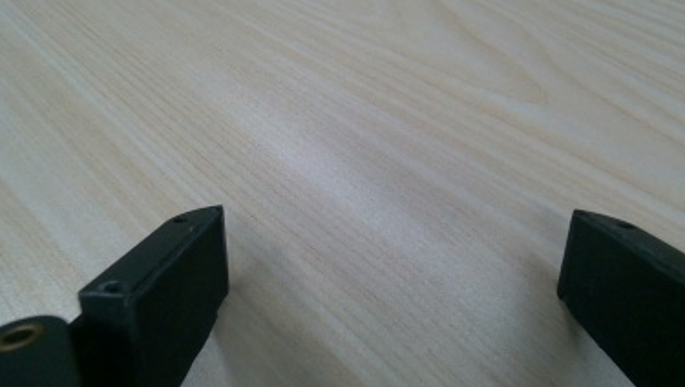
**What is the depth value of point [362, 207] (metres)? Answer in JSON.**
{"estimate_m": 0.114}

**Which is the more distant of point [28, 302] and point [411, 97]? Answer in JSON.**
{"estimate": "point [411, 97]"}

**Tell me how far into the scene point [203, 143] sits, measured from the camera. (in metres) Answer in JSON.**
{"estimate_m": 0.126}

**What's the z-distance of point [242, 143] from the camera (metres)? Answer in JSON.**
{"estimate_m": 0.125}

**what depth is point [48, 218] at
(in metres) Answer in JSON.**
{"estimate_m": 0.115}

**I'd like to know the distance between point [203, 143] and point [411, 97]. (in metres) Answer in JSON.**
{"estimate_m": 0.069}

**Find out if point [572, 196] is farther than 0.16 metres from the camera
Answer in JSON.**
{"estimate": false}

